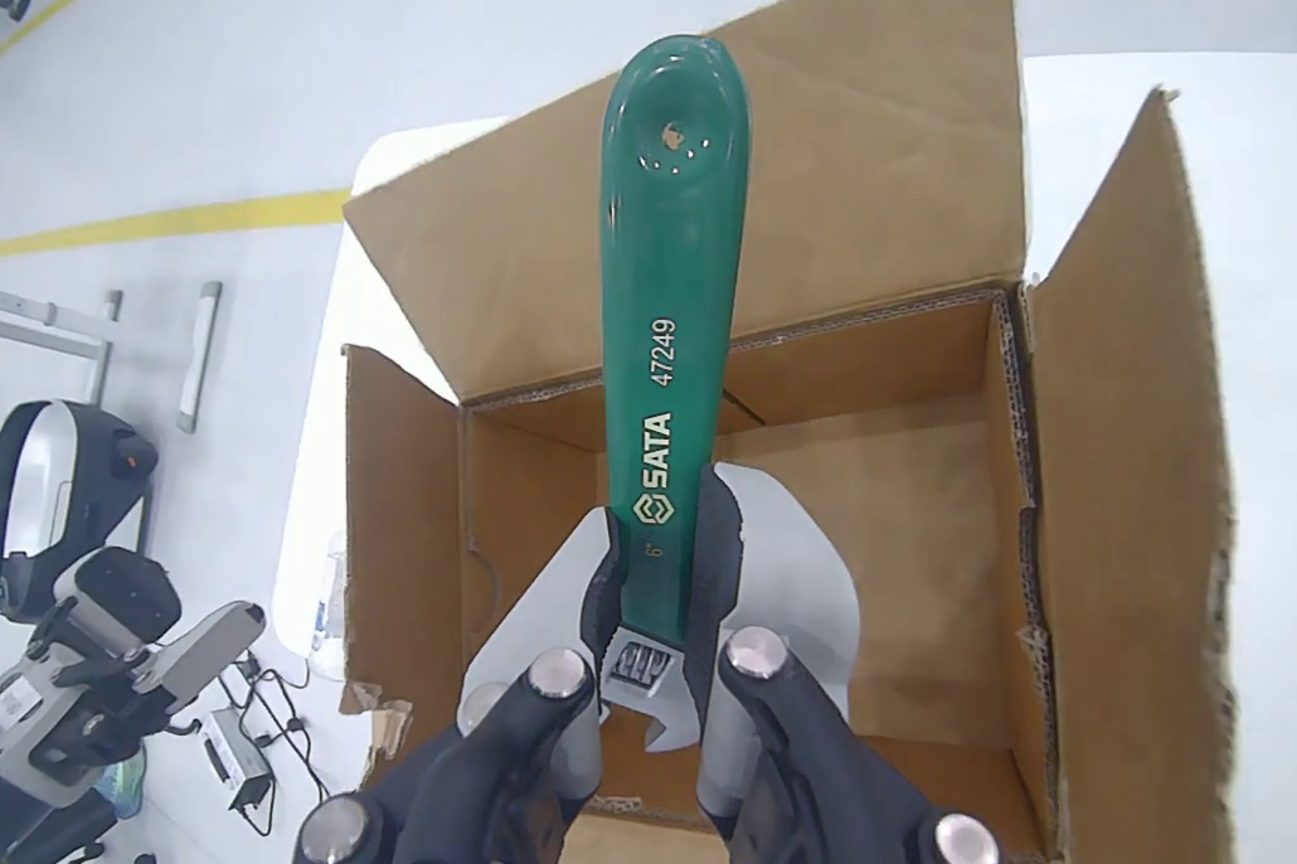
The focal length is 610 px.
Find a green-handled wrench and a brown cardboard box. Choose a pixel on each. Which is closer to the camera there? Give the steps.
Green-handled wrench: pixel (678, 110), depth ≈ 8.8 cm
Brown cardboard box: pixel (895, 234), depth ≈ 24.5 cm
Compare the depths: 8.8 < 24.5
Closer to the camera: green-handled wrench
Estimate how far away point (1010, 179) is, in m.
0.214
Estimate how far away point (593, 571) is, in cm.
11.1
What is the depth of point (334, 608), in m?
0.642
